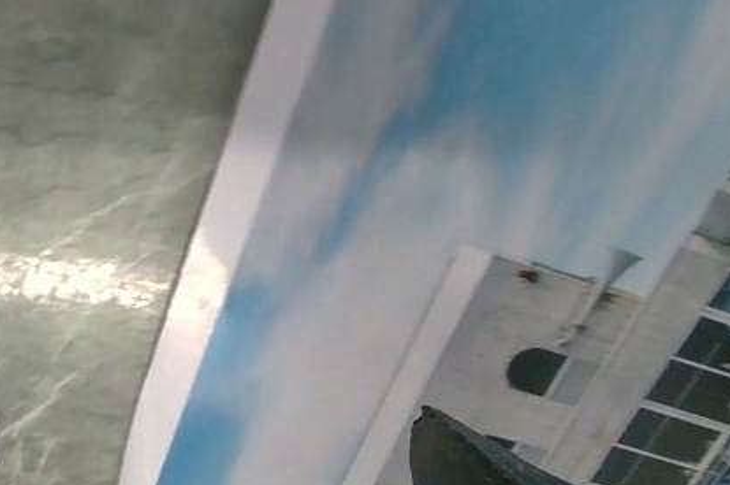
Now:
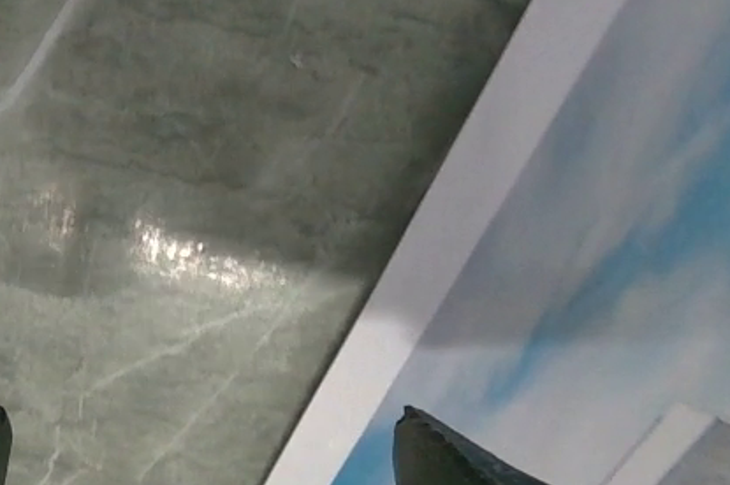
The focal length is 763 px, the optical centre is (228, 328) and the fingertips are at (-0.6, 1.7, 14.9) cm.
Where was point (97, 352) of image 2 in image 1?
[7, 247]
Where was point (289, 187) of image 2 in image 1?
[144, 92]
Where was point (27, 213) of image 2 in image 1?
out of view
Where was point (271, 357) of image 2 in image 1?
[148, 238]
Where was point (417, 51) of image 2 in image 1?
out of view
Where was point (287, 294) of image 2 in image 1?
[153, 182]
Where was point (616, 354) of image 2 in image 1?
[408, 206]
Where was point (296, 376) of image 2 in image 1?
[170, 253]
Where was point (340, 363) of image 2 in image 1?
[200, 236]
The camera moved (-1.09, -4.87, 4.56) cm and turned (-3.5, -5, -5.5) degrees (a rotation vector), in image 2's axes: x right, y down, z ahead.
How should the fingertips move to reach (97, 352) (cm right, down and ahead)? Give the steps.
Match in image 1: (7, 247)
Lens distortion: small
With the camera's turn undone = (7, 247) rotated by (3.5, 5, 5.5) degrees = (87, 184)
Disparity in y = 184 - 352 = -168 px
Pixels from centre = 184 - 328 = -144 px
Depth = (focal length · move down - pixels from centre · move ahead) / disparity = (763 · (-4.87) - (-144) · 4.56) / (-168) = (-3715.81 - (-656.64)) / (-168) = -3059.17 / (-168) = 18.2 cm
Right of the camera = (x - centre x) · depth / focal length = (97 - 228) · 18.2 / 763 = -3.1 cm
Down from the camera = (y - centre y) · depth / focal length = (352 - 328) · 18.2 / 763 = 0.6 cm
Offset = (right, down, depth) - fingertips = (-3.1, 0.6, 18.2) - (-0.6, 1.7, 14.9) = (-2.5, -1.1, 3.3) cm
Between the fingers? no
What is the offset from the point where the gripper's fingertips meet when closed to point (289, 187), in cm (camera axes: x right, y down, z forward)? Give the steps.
Match in image 1: (144, 92)
Lens distortion: small
With the camera's turn undone = (144, 92) rotated by (3.5, 5, 5.5) degrees = (235, 37)
Disparity in y = 37 - 187 = -150 px
Pixels from centre = 37 - 328 = -291 px
Depth = (focal length · move down - pixels from centre · move ahead) / disparity = (763 · (-4.87) - (-291) · 4.56) / (-150) = (-3715.81 - (-1326.96)) / (-150) = -2388.85 / (-150) = 15.9 cm
Right of the camera = (x - centre x) · depth / focal length = (289 - 228) · 15.9 / 763 = 1.3 cm
Down from the camera = (y - centre y) · depth / focal length = (187 - 328) · 15.9 / 763 = -2.9 cm
Offset = (right, down, depth) - fingertips = (1.3, -2.9, 15.9) - (-0.6, 1.7, 14.9) = (1.9, -4.6, 1.0) cm
Between the fingers? no
